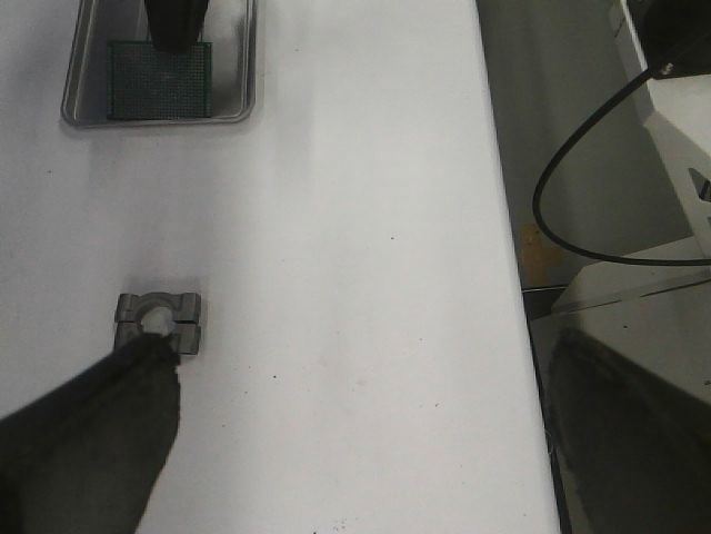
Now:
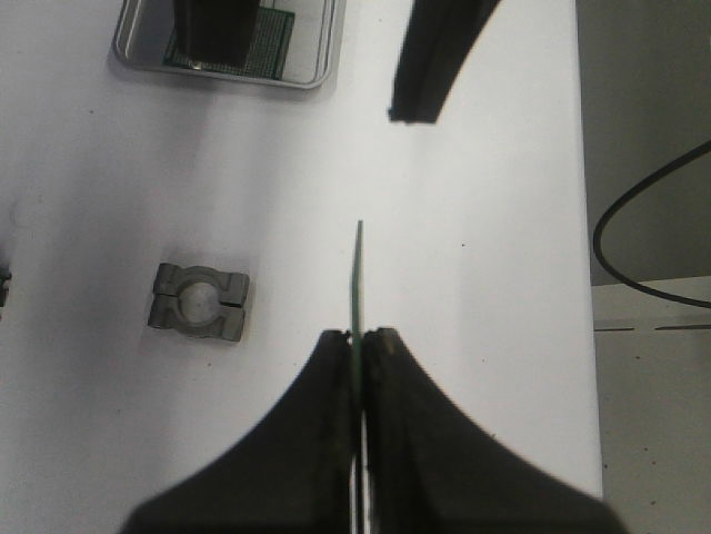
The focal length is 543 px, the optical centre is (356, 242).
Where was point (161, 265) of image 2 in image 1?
[121, 296]
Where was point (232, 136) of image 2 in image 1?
[174, 173]
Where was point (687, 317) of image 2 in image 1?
[664, 281]
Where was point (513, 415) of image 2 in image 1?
[454, 384]
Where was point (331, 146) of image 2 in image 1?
[264, 168]
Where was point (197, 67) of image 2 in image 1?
[136, 118]
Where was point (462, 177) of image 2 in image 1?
[386, 177]
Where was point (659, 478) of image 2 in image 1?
hidden
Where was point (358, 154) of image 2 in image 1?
[289, 171]
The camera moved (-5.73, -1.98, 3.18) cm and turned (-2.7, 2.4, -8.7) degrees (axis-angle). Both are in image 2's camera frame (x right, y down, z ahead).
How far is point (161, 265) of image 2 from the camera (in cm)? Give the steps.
Match in image 1: (121, 296)
Lens distortion: small
Without the rotation = (121, 296) rotated by (2.7, -2.4, 8.7) degrees = (90, 233)
Parallax in x = 90 - 161 = -71 px
Pixels from centre = 90 - 356 = -266 px
Depth = (focal length × move right - pixels from centre × move ahead) / parallax = (543 × (-5.73) - (-266) × 3.18) / (-71) = (-3111.39 - (-845.88)) / (-71) = -2265.51 / (-71) = 31.9 cm
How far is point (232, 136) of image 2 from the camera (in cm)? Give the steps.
Match in image 1: (174, 173)
Lens distortion: small
Without the rotation = (174, 173) rotated by (2.7, -2.4, 8.7) degrees = (162, 116)
Parallax in x = 162 - 232 = -70 px
Pixels from centre = 162 - 356 = -194 px
Depth = (focal length × move right - pixels from centre × move ahead) / parallax = (543 × (-5.73) - (-194) × 3.18) / (-70) = (-3111.39 - (-616.92)) / (-70) = -2494.47 / (-70) = 35.6 cm
